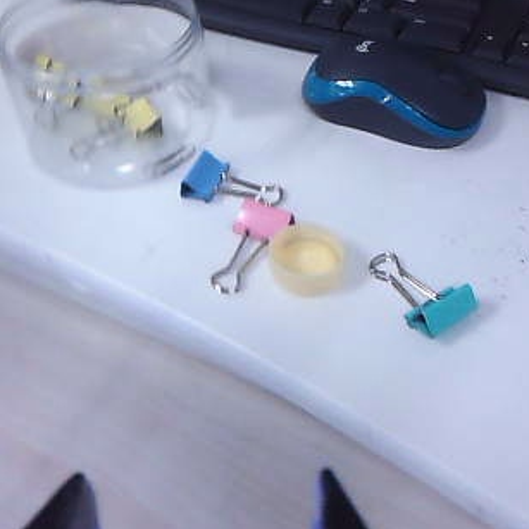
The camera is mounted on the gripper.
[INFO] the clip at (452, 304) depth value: 31.4cm.
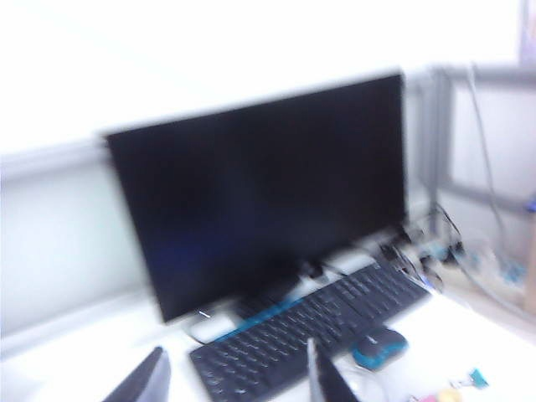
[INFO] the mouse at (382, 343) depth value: 59.5cm.
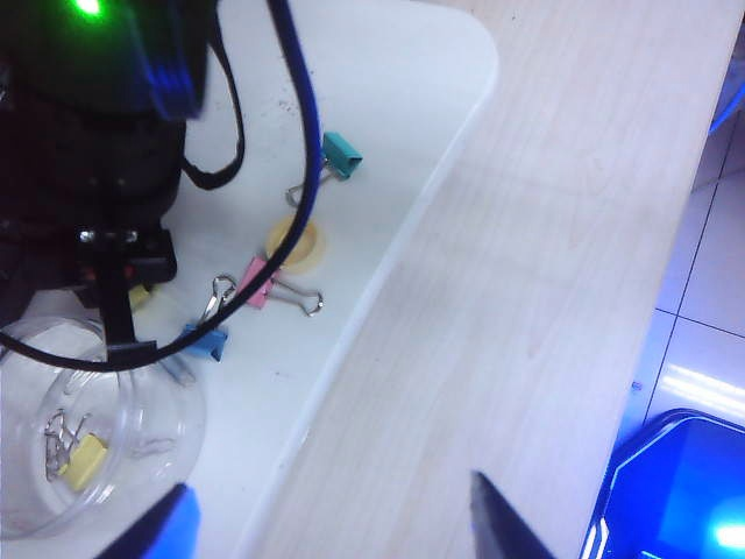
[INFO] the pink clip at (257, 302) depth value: 30.4cm.
